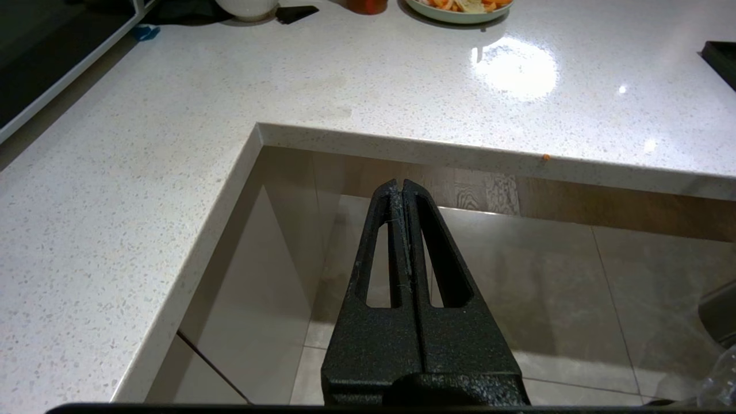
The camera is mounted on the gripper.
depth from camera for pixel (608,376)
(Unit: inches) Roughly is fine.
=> 43 in
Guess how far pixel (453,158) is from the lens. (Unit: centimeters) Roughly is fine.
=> 44 cm
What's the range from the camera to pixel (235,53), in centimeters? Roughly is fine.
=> 53 cm
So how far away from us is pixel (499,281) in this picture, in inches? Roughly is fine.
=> 51 in
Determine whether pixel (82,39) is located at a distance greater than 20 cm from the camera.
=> yes
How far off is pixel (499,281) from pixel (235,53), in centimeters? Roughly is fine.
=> 110 cm
